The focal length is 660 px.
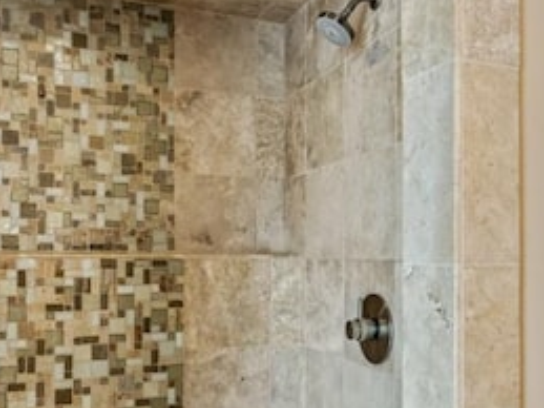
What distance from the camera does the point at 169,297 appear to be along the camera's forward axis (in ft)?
8.14

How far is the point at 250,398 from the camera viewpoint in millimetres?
2541

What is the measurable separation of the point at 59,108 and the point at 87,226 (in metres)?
0.43

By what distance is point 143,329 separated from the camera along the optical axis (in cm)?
243

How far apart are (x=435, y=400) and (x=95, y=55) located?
6.09 feet

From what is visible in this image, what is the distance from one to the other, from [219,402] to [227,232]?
0.66 meters

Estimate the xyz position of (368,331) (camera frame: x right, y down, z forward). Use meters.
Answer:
(0.28, 0.37, 1.87)

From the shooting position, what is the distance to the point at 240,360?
2543mm

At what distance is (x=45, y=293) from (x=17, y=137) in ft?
1.79

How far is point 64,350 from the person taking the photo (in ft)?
7.62

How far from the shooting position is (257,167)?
2.70m

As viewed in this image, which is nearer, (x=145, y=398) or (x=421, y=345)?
(x=421, y=345)

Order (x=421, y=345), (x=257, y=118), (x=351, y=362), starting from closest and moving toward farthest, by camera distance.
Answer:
(x=421, y=345) < (x=351, y=362) < (x=257, y=118)

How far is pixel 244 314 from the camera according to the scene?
2.56 m

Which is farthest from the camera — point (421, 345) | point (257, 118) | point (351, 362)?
point (257, 118)

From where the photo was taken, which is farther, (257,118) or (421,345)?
(257,118)

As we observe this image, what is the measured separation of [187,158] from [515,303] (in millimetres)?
1656

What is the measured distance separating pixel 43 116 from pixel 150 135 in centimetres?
38

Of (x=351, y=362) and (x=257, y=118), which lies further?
(x=257, y=118)

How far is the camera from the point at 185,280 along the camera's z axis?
2.51 meters

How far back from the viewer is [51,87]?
95.9 inches

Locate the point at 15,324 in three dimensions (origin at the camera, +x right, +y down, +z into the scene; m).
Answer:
(-0.87, 0.42, 2.28)

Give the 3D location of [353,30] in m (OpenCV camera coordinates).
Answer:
(0.27, -0.55, 2.20)
